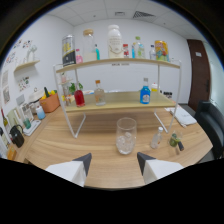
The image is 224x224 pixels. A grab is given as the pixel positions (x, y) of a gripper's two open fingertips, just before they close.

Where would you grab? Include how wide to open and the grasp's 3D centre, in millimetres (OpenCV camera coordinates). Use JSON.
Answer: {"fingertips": [[151, 135], [165, 135]], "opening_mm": 59, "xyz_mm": [174, 85, 288]}

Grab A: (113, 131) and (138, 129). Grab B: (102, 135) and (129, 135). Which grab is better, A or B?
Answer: A

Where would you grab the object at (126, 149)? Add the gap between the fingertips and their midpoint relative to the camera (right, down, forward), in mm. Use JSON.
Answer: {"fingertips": [[113, 130], [138, 131]], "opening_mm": 83, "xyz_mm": [46, 59, 276]}

